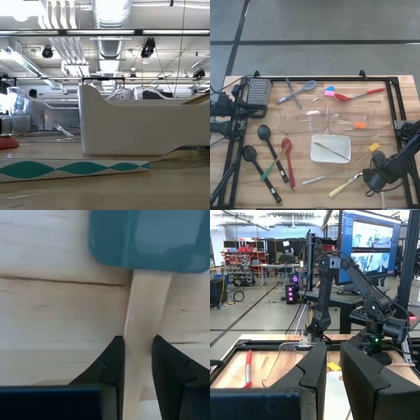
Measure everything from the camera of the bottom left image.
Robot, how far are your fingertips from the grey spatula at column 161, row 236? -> I estimate 6.0 centimetres.
